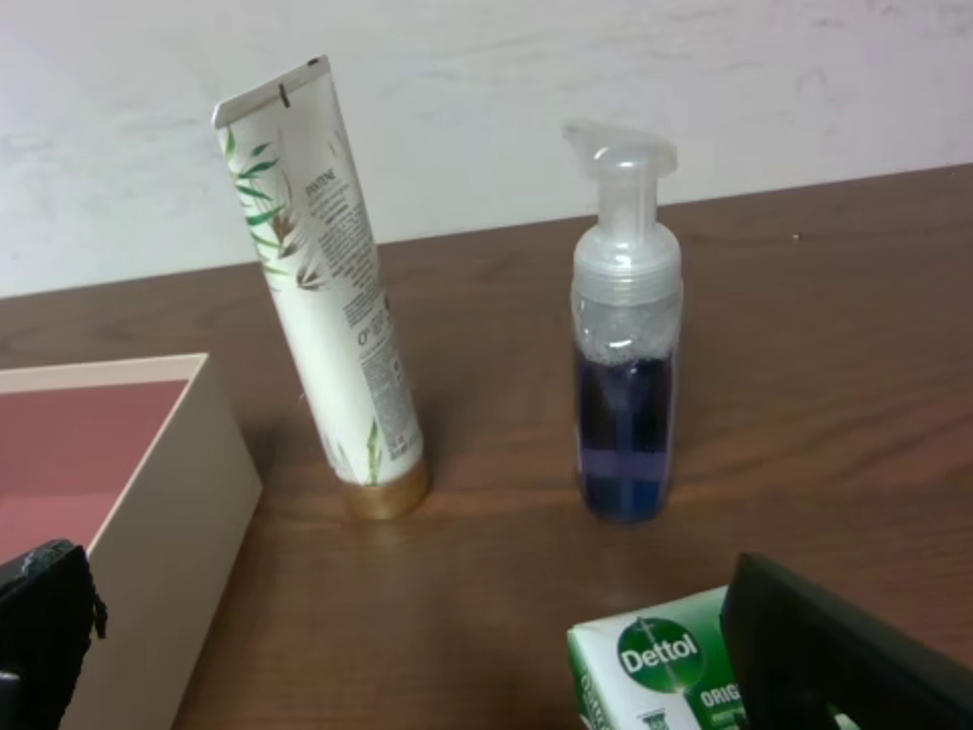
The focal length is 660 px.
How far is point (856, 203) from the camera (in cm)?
52.2
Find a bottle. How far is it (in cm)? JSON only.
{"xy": [629, 295], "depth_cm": 25.2}
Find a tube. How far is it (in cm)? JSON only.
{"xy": [280, 132], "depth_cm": 23.8}
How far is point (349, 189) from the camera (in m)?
0.273
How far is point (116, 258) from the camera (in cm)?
65.1
